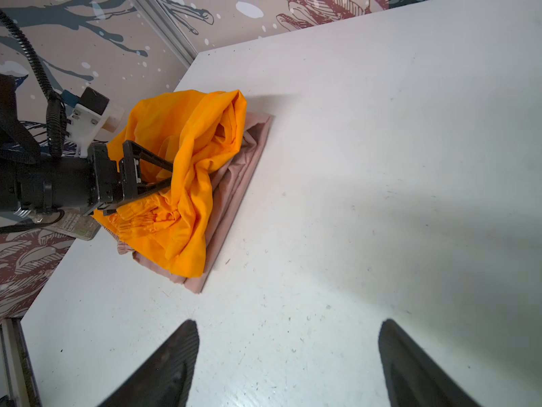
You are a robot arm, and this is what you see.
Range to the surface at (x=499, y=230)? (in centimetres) 16.5 cm.
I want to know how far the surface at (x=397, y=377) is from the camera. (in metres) 0.077 m.
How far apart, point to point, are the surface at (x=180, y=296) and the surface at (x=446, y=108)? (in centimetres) 37.7 cm.
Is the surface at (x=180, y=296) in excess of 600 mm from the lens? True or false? False.
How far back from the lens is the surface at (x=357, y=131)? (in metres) 0.272 m.
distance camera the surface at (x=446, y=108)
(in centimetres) 22.5 cm.
